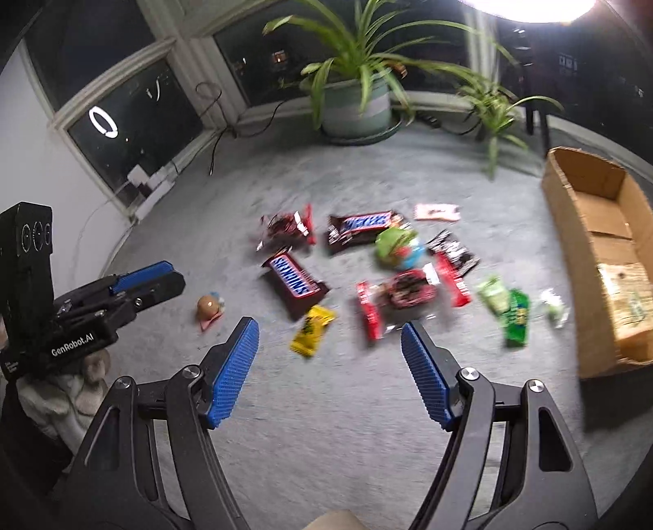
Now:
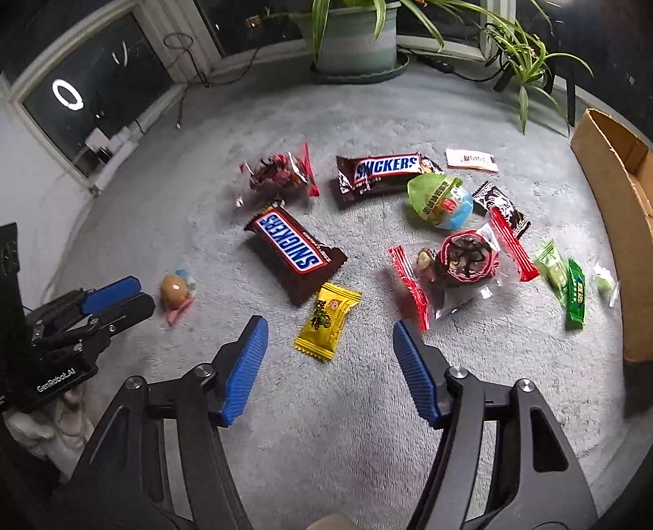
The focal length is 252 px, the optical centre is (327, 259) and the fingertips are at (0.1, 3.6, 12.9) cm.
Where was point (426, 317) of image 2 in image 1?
[378, 331]
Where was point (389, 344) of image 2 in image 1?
[354, 348]
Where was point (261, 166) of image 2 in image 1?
[275, 221]
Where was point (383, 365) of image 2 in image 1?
[349, 362]
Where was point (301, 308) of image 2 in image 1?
[297, 322]
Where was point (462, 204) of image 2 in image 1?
[413, 251]
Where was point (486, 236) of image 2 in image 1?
[426, 273]
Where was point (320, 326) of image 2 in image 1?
[307, 333]
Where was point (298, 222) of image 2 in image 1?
[298, 263]
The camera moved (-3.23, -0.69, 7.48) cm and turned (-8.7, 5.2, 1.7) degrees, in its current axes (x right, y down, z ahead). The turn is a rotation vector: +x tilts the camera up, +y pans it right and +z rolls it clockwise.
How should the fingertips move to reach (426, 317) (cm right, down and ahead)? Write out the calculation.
In image 1: (378, 331)
Lens distortion: small
With the camera's turn undone = (378, 331) rotated by (8.7, -5.2, -1.7) degrees = (355, 289)
Disparity in x = 355 - 426 = -71 px
Pixels from centre = 355 - 327 = 28 px
Depth = (focal length · move right - pixels from centre · move ahead) / disparity = (252 · (-3.23) - 28 · 7.48) / (-71) = (-813.96 - 209.44) / (-71) = -1023.4 / (-71) = 14.4 cm
Right of the camera ≈ 6.1 cm
Down from the camera ≈ 3.6 cm
Offset = (right, down, depth) - fingertips = (6.1, 3.6, 14.4) - (0.1, 3.6, 12.9) = (6.0, 0.0, 1.5) cm
Between the fingers? no
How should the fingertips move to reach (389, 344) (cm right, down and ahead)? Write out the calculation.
In image 1: (354, 348)
Lens distortion: small
With the camera's turn undone = (354, 348) rotated by (8.7, -5.2, -1.7) degrees = (332, 306)
Disparity in x = 332 - 389 = -57 px
Pixels from centre = 332 - 327 = 5 px
Depth = (focal length · move right - pixels from centre · move ahead) / disparity = (252 · (-3.23) - 5 · 7.48) / (-57) = (-813.96 - 37.4) / (-57) = -851.36 / (-57) = 14.9 cm
Right of the camera ≈ 3.9 cm
Down from the camera ≈ 5.4 cm
Offset = (right, down, depth) - fingertips = (3.9, 5.4, 14.9) - (0.1, 3.6, 12.9) = (3.8, 1.8, 2.0) cm
Between the fingers? no
